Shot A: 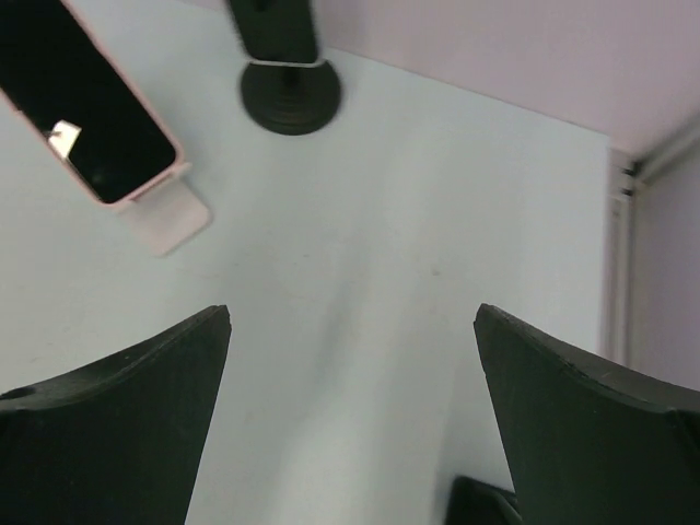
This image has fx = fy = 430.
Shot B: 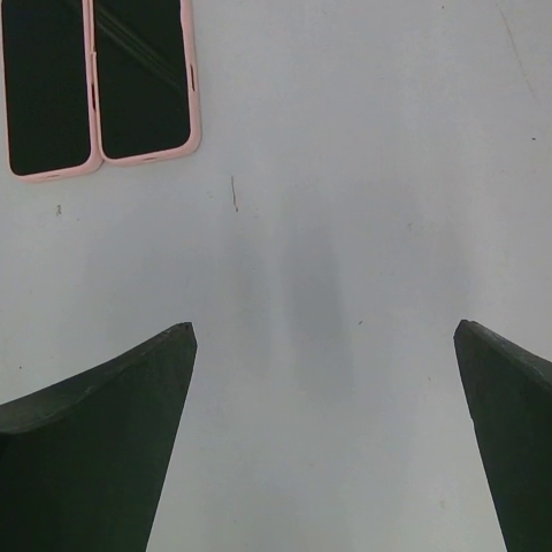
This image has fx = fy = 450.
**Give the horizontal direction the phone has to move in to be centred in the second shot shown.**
right

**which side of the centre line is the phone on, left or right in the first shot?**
left

